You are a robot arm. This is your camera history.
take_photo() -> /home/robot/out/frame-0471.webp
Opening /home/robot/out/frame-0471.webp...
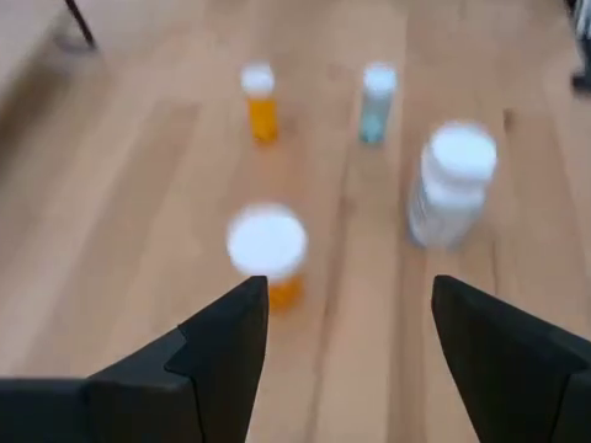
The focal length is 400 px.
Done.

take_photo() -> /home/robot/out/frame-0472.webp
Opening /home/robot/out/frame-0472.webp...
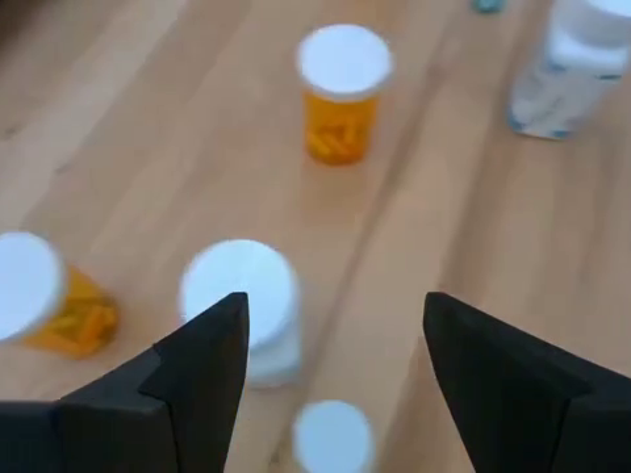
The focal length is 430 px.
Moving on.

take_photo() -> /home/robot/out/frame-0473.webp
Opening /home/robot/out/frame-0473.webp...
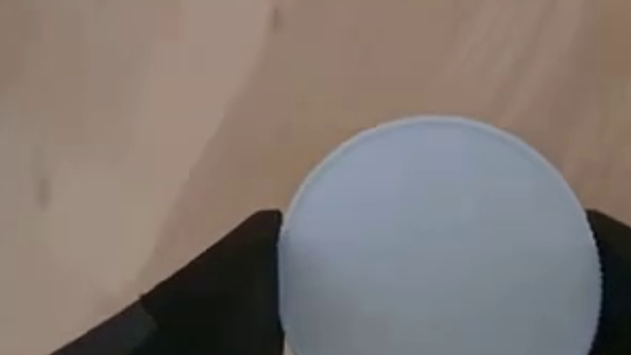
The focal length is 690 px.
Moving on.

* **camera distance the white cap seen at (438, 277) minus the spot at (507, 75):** -9.4 cm
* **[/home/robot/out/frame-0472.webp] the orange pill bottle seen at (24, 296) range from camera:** 15.6 cm
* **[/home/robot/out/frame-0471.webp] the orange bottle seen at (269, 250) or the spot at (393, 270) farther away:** the spot at (393, 270)
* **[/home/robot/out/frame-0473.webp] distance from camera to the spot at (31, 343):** 20.6 cm
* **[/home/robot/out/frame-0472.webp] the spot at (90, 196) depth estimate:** 24.7 cm
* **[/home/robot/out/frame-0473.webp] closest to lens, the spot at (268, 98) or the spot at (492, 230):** the spot at (492, 230)
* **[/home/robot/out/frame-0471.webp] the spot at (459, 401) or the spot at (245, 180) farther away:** the spot at (245, 180)
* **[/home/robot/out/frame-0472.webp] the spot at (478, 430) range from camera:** 8.2 cm
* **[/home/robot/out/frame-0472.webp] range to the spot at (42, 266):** 16.1 cm
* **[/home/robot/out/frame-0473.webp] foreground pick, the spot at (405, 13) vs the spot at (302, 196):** the spot at (302, 196)
